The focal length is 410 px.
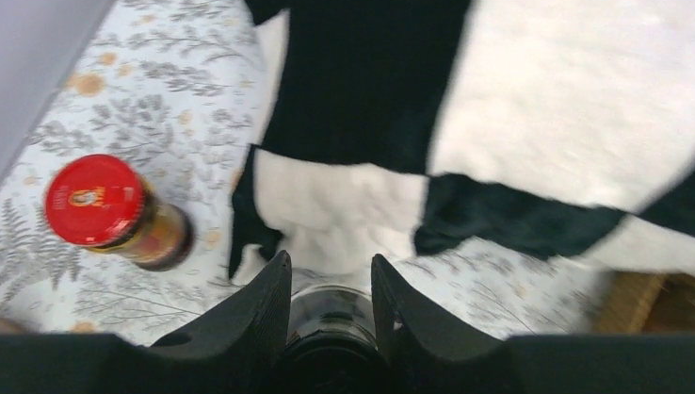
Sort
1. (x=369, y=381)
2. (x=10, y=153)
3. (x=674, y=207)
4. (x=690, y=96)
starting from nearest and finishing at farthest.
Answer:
(x=369, y=381) → (x=690, y=96) → (x=674, y=207) → (x=10, y=153)

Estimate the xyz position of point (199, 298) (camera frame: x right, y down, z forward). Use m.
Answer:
(-0.142, 0.097, 0.381)

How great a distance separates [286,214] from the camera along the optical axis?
344 mm

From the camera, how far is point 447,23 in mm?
257

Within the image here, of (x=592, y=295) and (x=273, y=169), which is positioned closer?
(x=273, y=169)

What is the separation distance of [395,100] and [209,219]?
0.232 meters

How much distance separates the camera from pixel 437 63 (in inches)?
10.27

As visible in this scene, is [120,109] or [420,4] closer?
[420,4]

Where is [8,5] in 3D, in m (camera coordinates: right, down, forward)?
(-0.348, -0.196, 0.409)

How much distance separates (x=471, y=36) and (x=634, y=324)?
0.267 metres

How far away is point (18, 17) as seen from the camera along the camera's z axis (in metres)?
0.423

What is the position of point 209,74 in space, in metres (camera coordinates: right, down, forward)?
(-0.158, -0.139, 0.461)

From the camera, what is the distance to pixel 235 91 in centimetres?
45.5

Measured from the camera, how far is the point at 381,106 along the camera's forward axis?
0.280m

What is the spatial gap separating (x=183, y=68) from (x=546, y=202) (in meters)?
0.403

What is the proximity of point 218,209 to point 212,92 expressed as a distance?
13.8 centimetres

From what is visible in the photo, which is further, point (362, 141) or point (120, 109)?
point (120, 109)

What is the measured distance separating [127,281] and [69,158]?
0.503 ft

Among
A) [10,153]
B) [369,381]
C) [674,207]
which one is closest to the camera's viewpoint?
[369,381]

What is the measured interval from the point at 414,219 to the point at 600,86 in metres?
0.155

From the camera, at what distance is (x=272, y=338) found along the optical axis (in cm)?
9.9

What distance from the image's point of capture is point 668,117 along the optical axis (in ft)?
0.783

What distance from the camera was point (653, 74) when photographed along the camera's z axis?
0.777 feet
